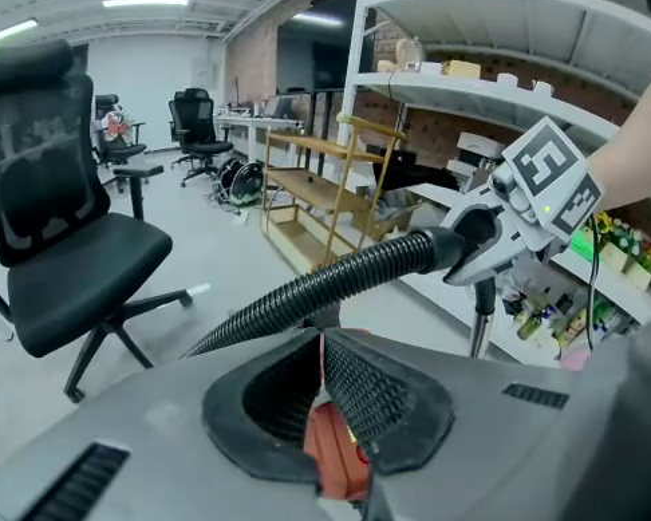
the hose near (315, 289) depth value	15 cm
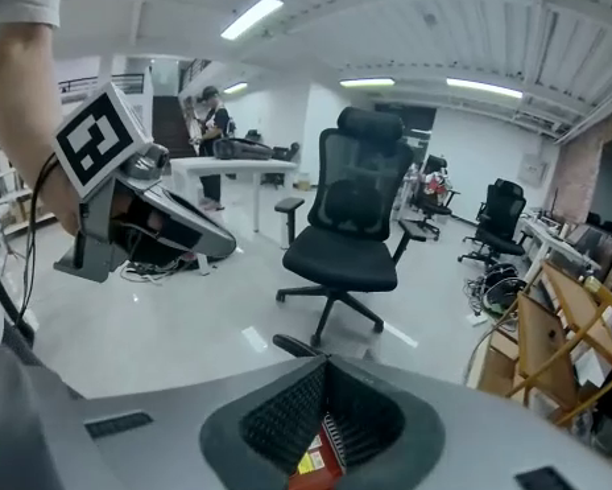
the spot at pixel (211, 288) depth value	125 cm
